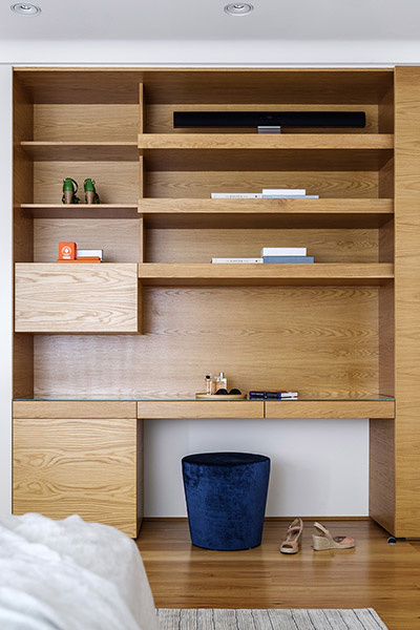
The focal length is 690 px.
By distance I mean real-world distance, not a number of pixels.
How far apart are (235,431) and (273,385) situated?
33 centimetres

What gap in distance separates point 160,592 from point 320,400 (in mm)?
1255

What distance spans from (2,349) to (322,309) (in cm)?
174

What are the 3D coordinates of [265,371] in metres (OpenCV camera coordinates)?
(0.31, 0.31, 3.89)

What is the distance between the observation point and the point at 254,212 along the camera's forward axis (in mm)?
3529

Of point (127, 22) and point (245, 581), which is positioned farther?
point (127, 22)

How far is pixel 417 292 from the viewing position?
11.5 ft

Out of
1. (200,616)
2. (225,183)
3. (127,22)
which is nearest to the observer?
(200,616)

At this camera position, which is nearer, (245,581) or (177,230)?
(245,581)

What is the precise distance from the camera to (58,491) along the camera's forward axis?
3408 millimetres

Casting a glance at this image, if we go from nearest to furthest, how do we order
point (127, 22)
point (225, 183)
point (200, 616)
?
point (200, 616) < point (127, 22) < point (225, 183)

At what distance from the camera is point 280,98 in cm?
385

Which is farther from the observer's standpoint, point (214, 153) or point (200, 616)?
point (214, 153)

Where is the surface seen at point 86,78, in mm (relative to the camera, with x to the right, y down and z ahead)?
(-638, -1224, 3584)

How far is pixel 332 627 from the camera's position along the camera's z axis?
2.31 m

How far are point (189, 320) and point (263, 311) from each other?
1.37 feet

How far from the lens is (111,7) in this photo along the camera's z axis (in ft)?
10.4

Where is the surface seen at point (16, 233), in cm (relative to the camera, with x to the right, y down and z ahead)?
(-100, -42, 358)

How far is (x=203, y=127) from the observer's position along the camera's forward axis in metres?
3.73

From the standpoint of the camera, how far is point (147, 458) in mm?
3910

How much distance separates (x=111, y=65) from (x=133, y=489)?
7.08 ft

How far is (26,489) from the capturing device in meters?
3.42

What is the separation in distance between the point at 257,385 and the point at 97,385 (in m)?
0.90
